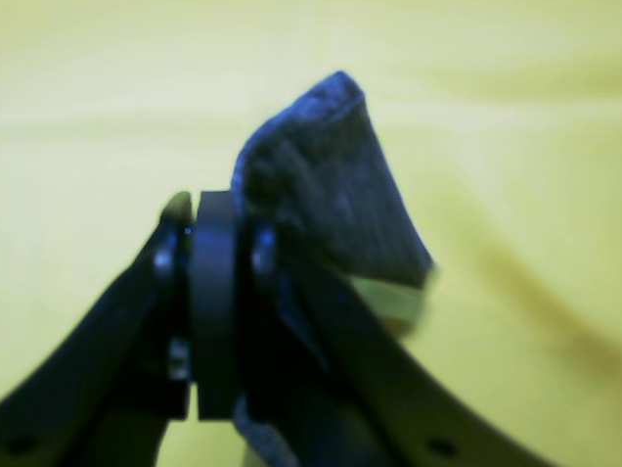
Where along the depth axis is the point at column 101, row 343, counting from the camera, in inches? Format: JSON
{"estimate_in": 2.9}
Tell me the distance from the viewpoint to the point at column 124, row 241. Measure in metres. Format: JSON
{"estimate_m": 0.225}
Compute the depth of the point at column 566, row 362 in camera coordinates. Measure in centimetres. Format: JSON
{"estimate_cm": 16.4}
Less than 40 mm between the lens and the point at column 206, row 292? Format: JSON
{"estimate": false}
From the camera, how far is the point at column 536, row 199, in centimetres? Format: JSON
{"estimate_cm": 18.4}
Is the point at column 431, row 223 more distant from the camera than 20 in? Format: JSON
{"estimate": false}
